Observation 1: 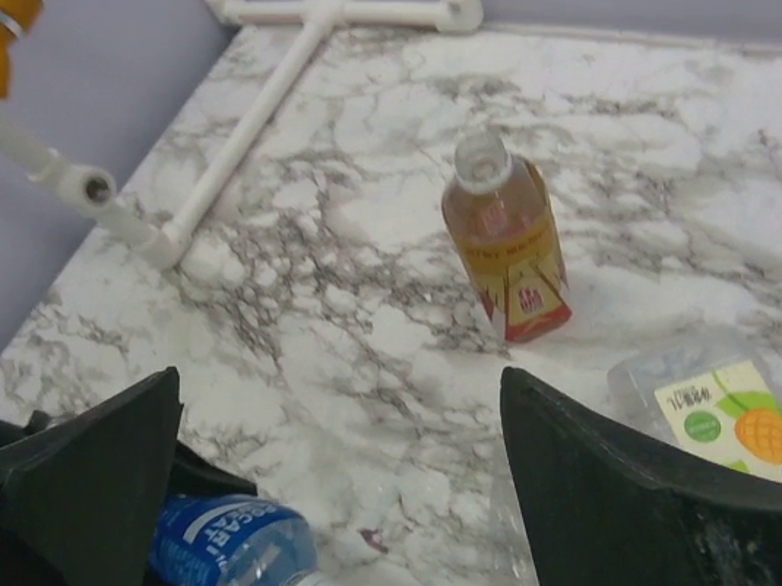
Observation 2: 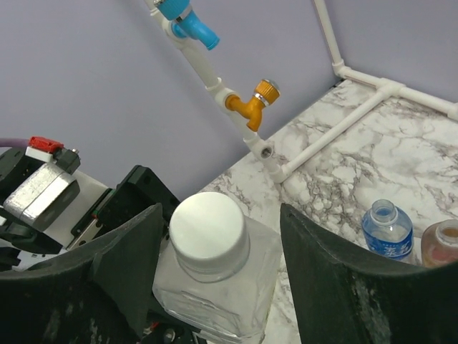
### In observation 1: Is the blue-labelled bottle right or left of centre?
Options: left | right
left

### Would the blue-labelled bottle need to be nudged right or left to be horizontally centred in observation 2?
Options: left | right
left

